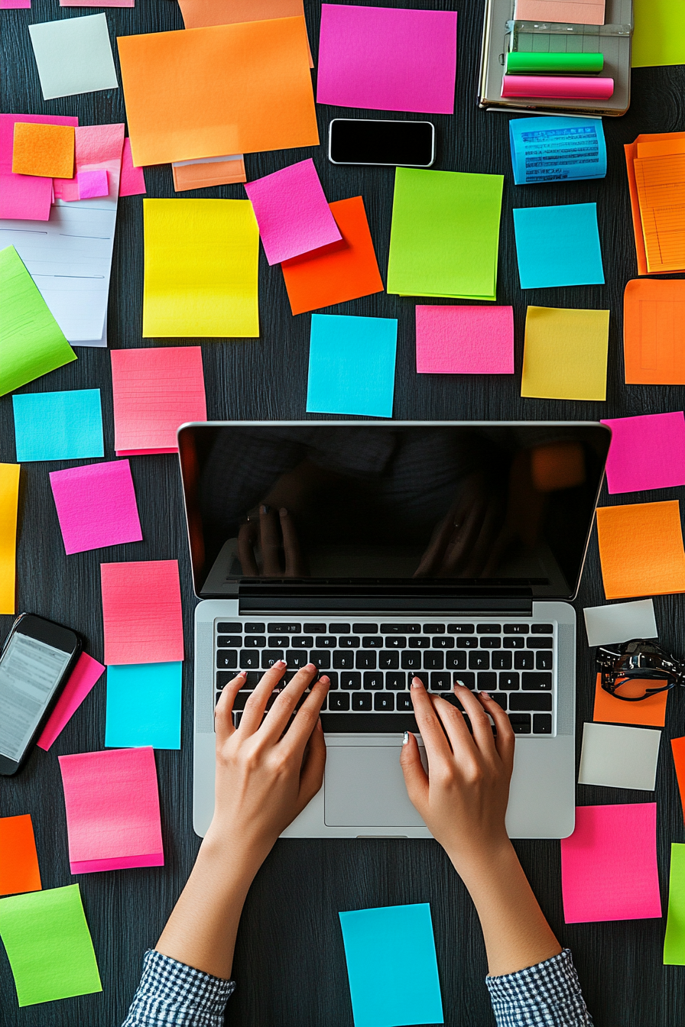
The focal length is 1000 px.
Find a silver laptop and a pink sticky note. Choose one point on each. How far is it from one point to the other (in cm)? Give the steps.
Silver laptop: pixel (394, 594), depth ≈ 80.3 cm
Pink sticky note: pixel (112, 809), depth ≈ 82.0 cm
Offset in the image plane ≈ 29.1 cm
Depth offset = 82.0 − 80.3 = 1.7 cm
Straight-line distance = √(offset in the image plane² + depth offset²) = √(29.1² + 1.7²) = 29.1 cm
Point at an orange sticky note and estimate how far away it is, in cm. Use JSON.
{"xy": [218, 92], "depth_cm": 81.9}
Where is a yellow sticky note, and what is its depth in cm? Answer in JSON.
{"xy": [200, 268], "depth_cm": 82.2}
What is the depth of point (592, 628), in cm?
82.7
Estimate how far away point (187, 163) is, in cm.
82.2
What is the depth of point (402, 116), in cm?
82.4
